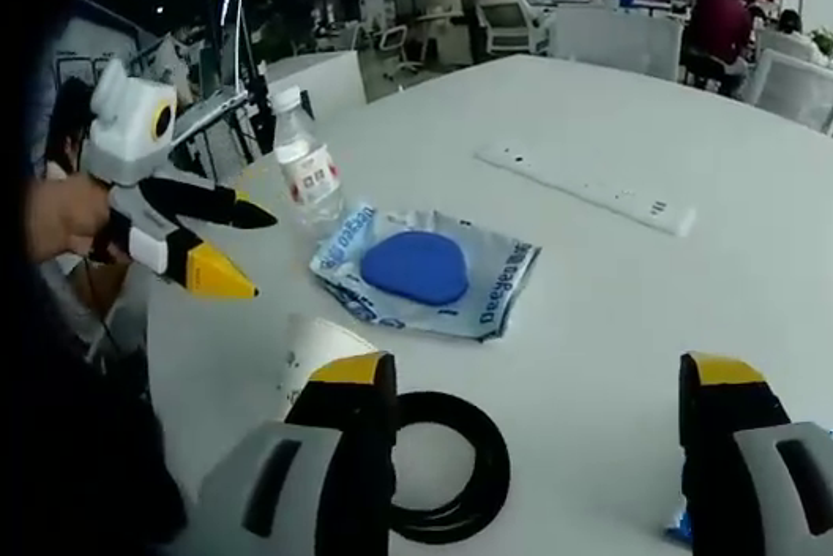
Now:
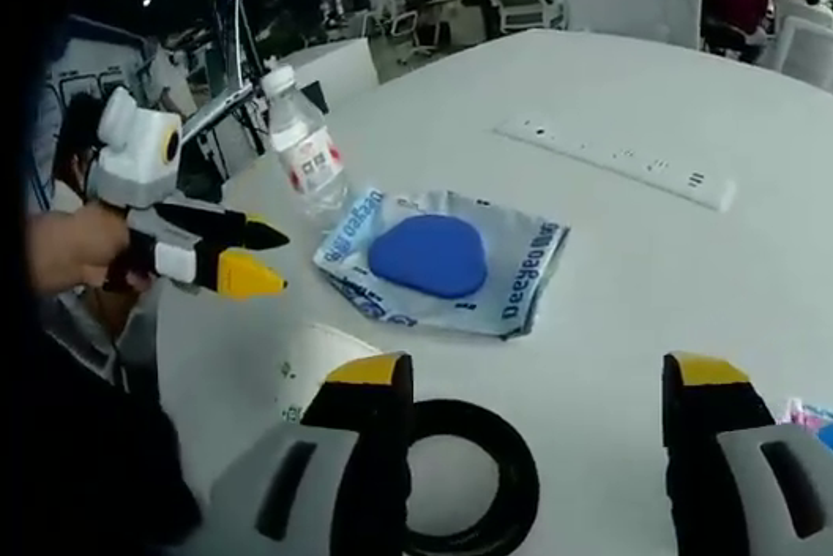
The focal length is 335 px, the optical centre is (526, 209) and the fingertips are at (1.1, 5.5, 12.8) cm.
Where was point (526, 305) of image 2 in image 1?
[500, 312]
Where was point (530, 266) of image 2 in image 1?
[505, 279]
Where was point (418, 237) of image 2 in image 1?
[406, 250]
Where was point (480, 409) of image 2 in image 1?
[460, 401]
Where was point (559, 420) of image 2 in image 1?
[533, 413]
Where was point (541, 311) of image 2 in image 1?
[514, 318]
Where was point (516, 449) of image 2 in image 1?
[492, 436]
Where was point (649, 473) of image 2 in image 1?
[618, 461]
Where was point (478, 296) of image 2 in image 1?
[460, 303]
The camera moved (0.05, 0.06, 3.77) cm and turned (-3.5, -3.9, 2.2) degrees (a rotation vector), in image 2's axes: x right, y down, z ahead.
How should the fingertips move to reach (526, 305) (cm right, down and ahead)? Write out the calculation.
Match in image 1: (500, 312)
Lens distortion: too large to triangulate
Depth: about 22.4 cm
Right of the camera: about 0.0 cm
Down from the camera: about 6.6 cm
From the fingertips = (right, down, depth) - fingertips = (0.0, 6.6, 22.4) - (1.1, 5.5, 12.8) = (-1.1, 1.1, 9.6) cm
Between the fingers? no
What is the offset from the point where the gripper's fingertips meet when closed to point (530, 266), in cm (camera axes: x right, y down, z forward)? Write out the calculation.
Match in image 1: (505, 279)
Lens distortion: small
With the camera's turn undone = (505, 279) rotated by (3.5, 3.9, -2.2) degrees = (530, 258)
Shift in y = 258 - 266 = -8 px, too small to triangulate
Depth: about 25.0 cm
Right of the camera = (x - centre x) * depth / focal length = (530 - 526) * 25.0 / 335 = 0.3 cm
Down from the camera = (y - centre y) * depth / focal length = (266 - 209) * 25.0 / 335 = 4.3 cm
From the fingertips = (right, down, depth) - fingertips = (0.3, 4.3, 25.0) - (1.1, 5.5, 12.8) = (-0.8, -1.2, 12.2) cm
Between the fingers? no
